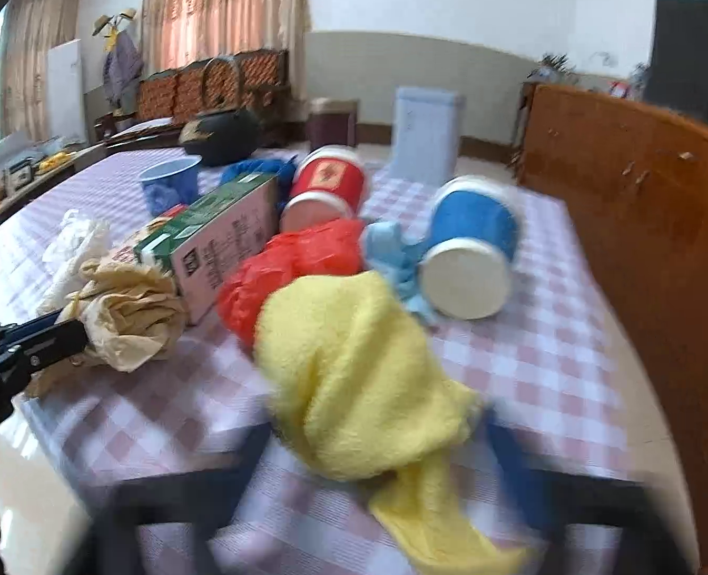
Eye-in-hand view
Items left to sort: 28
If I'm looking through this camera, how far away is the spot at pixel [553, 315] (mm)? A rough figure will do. About 197 mm
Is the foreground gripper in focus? No, it's blurry.
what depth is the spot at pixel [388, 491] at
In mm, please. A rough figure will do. About 104 mm
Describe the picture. A table with a checkered cover holds crumpled cloths, bags, a carton and paper tubs, with gripper parts visible at the edges and a room with curtains and wooden furniture behind.
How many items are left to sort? 28 items
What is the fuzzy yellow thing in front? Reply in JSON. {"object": "cloth"}
